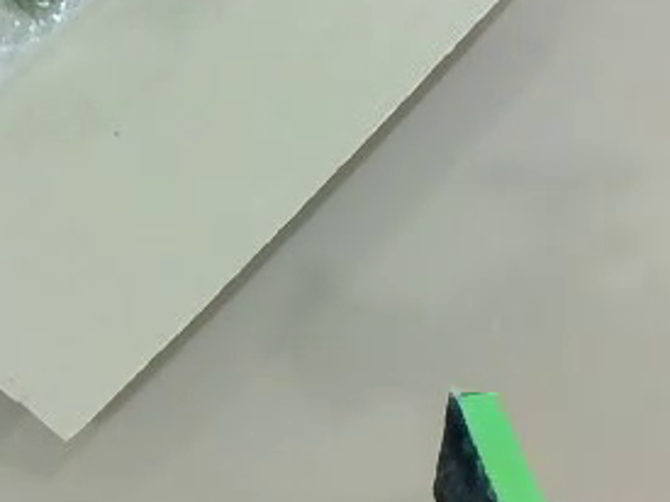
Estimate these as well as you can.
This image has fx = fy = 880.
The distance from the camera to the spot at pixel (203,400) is 0.395 m.
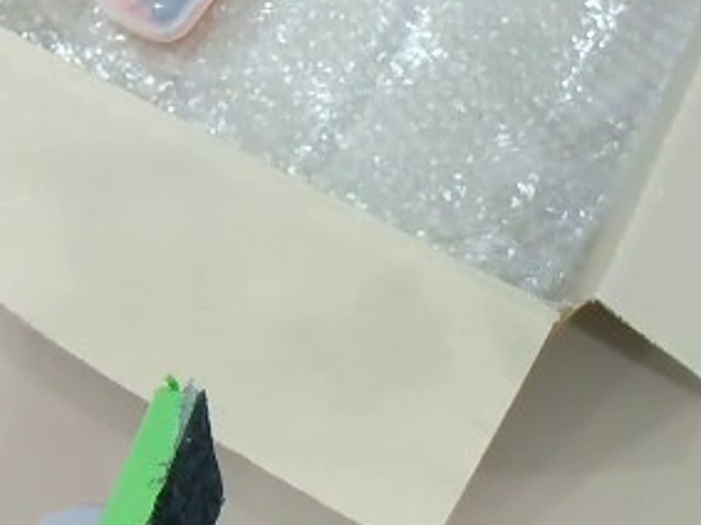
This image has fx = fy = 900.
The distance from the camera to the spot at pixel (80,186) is 0.368 m.
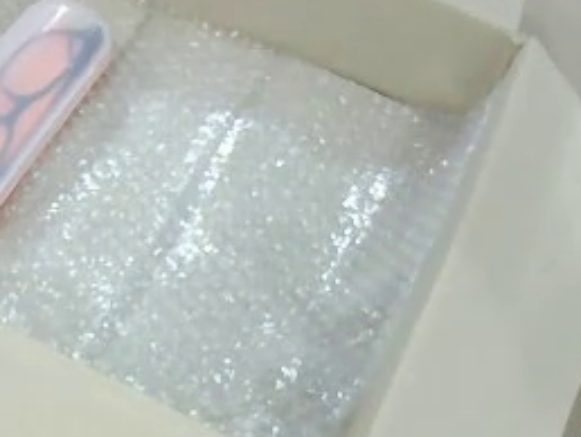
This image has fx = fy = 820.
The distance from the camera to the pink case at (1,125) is 0.446 m.
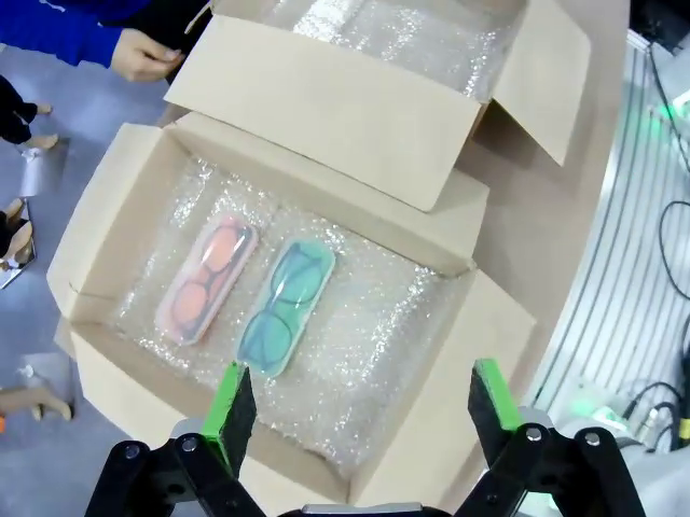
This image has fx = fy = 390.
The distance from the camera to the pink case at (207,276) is 0.451 m.
